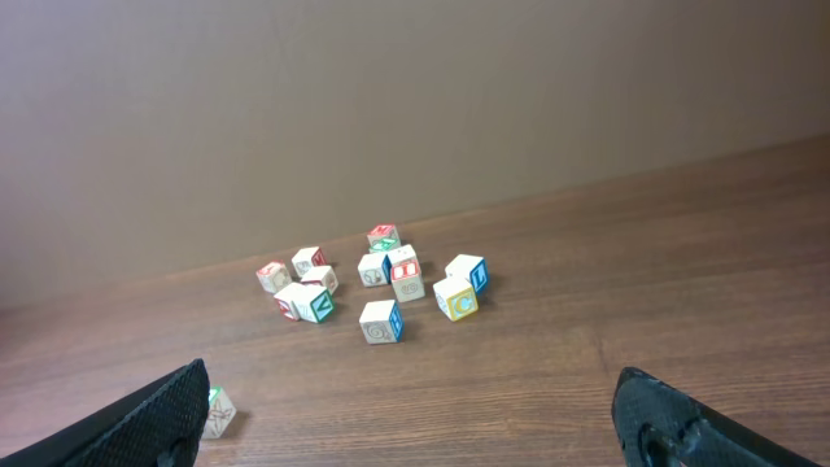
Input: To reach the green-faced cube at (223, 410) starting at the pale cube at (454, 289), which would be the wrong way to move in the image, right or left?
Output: right
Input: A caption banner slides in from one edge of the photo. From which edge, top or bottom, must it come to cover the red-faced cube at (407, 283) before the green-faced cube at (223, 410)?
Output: top
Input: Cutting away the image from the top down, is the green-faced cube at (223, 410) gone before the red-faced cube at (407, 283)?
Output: no
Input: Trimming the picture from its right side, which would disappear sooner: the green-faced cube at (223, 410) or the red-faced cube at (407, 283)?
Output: the red-faced cube
